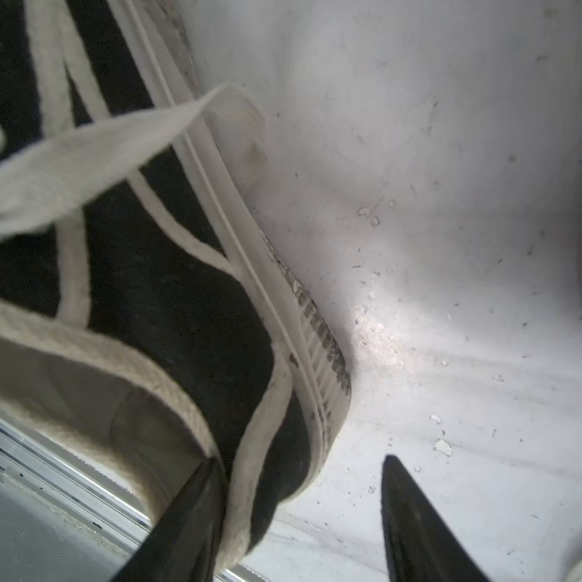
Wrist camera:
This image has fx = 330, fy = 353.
Straight-line distance, gripper fingertips to the shoe near column 71, row 282?
[A] 14.4 centimeters
[B] 7.6 centimeters
[B]
